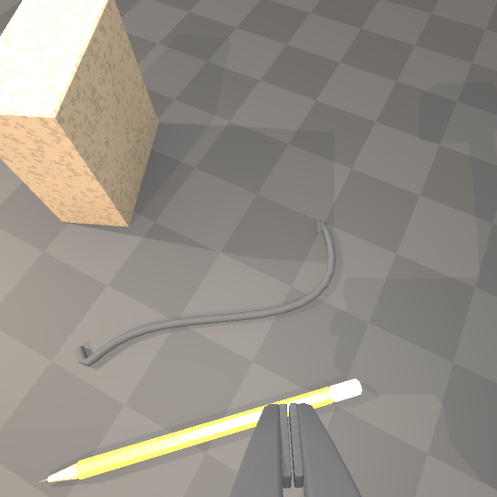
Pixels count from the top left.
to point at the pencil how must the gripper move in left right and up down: Left by 3.8 centimetres; down by 5.6 centimetres.
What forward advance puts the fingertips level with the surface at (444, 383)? 5.6 centimetres.
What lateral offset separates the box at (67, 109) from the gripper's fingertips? Left by 8.6 centimetres.
